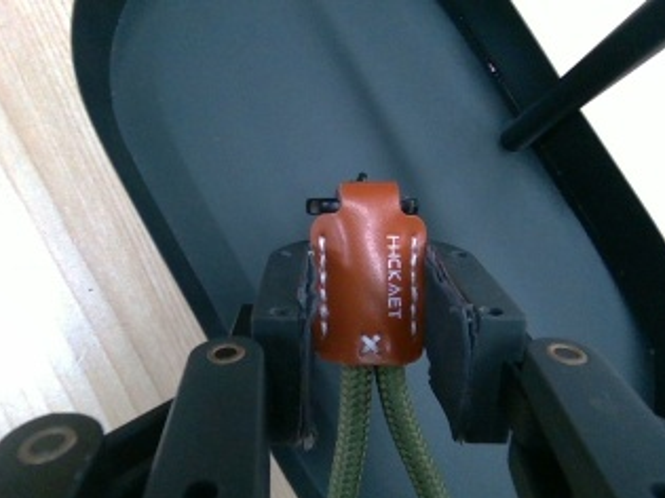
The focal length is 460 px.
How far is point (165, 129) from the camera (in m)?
0.188
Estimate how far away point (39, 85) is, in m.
0.188
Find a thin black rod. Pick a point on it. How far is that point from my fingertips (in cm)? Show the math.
Where the fingertips would meet: at (364, 279), depth ≈ 11.2 cm
Thin black rod: at (638, 30), depth ≈ 11.7 cm
Forward = object depth − fingertip depth = 11.7 − 11.2 = 0.5 cm
Right of the fingertips ≈ 7.1 cm
Down from the fingertips ≈ -6.4 cm
Straight-line distance = √(forward² + right² + down²) = √(0.5² + 7.1² + (-6.4)²) = 9.6 cm
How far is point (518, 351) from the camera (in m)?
0.073
